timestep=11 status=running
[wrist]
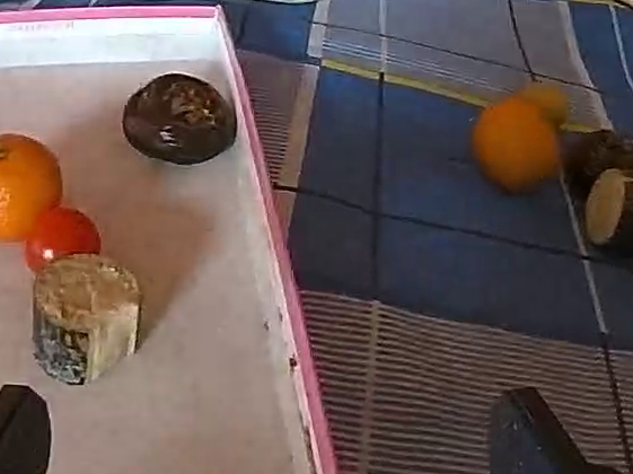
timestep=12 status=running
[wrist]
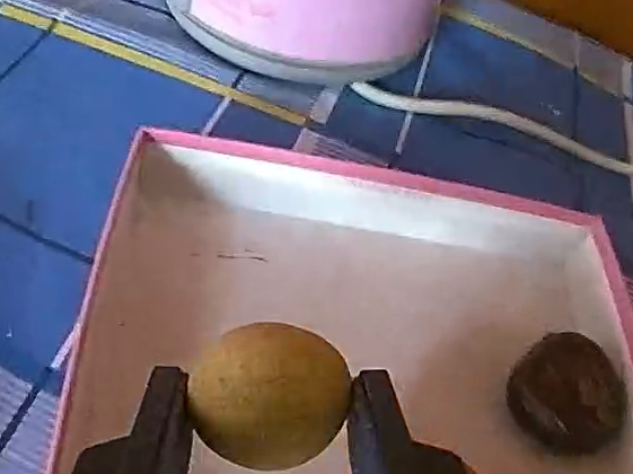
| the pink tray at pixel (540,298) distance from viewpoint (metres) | 0.261 |
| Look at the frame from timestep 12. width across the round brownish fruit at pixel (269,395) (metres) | 0.026 |
